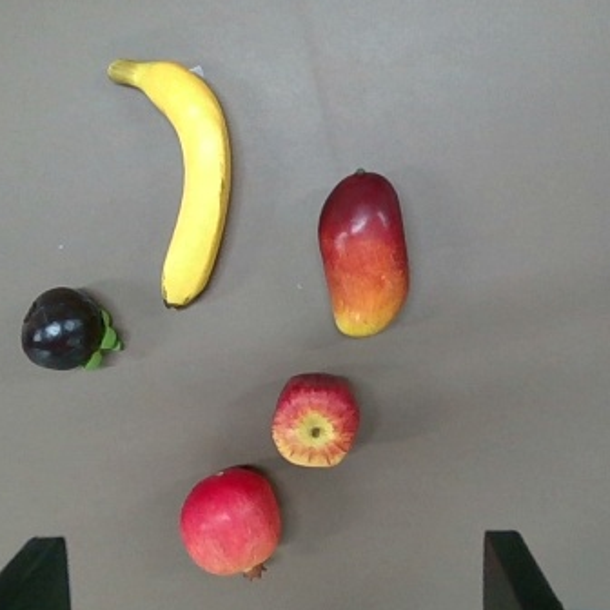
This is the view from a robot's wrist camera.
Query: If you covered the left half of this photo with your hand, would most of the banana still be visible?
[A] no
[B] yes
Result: A
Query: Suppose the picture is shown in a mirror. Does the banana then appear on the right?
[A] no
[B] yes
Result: B
